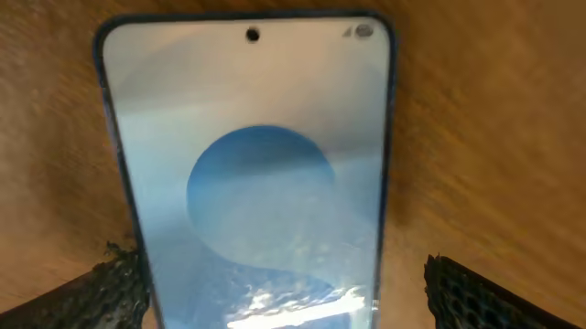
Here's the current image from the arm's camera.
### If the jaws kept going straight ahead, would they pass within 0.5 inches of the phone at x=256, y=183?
no

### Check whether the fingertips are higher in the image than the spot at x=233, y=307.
yes

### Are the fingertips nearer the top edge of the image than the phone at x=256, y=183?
no

